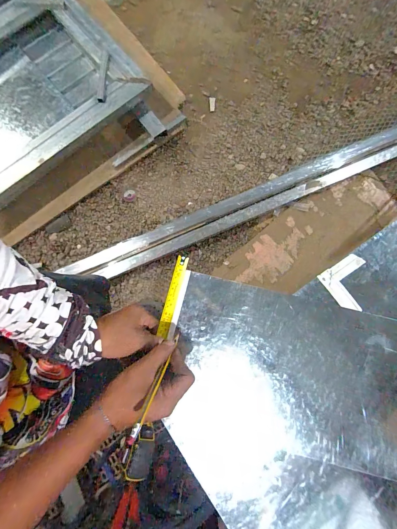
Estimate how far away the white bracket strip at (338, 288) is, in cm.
45.1
